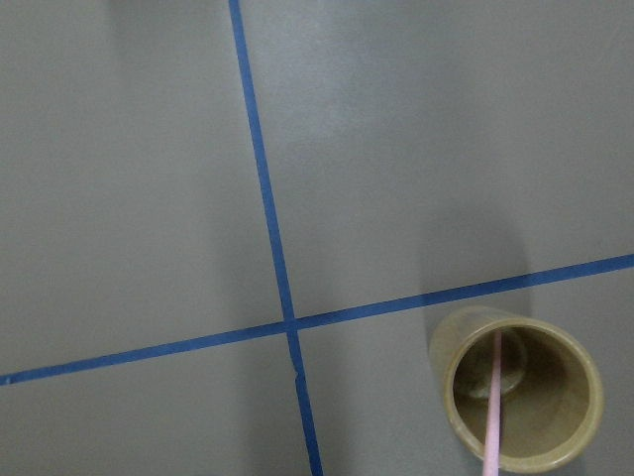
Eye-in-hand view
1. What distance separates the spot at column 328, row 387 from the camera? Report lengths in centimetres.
39.5 centimetres
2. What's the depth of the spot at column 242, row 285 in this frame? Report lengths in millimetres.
414 millimetres
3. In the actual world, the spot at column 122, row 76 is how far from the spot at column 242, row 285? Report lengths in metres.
0.238 metres
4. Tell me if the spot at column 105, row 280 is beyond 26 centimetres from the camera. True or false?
true
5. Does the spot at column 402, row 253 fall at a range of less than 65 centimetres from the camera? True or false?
true
